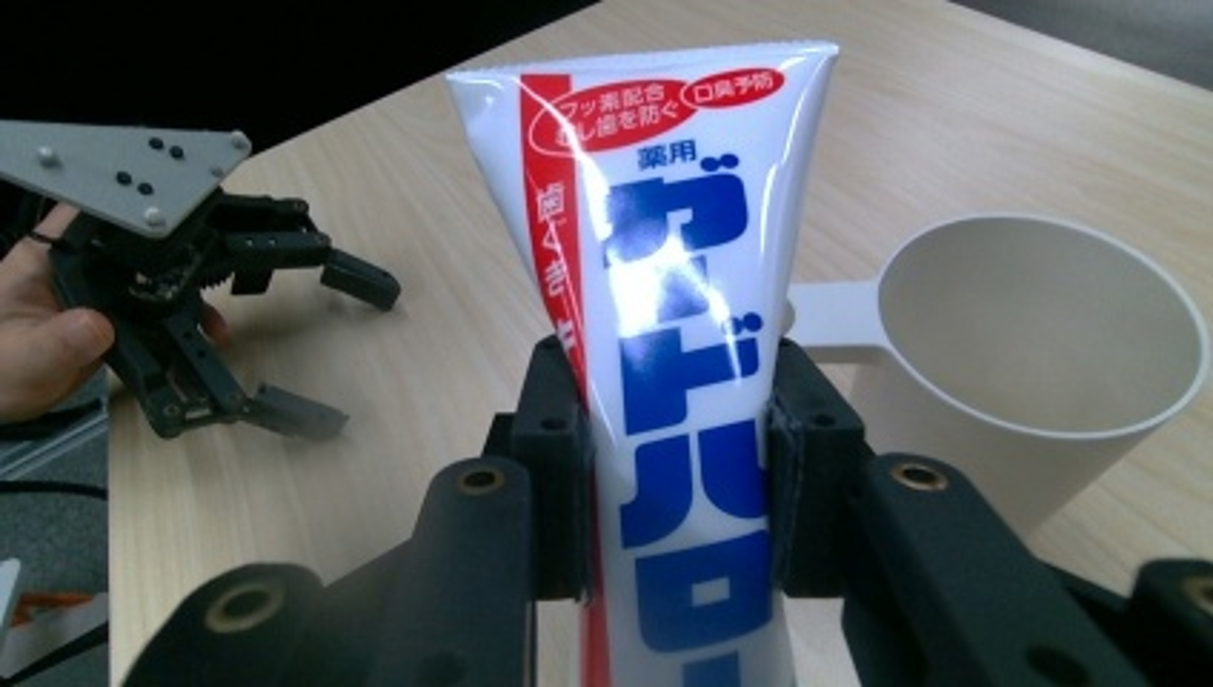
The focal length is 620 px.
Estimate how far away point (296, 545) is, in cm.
27.0
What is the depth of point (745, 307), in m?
0.085
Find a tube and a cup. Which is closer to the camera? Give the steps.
Tube: at (673, 344), depth ≈ 8.5 cm
Cup: at (1037, 356), depth ≈ 20.0 cm
Depths: 8.5 < 20.0
Answer: tube
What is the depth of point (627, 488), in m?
0.086
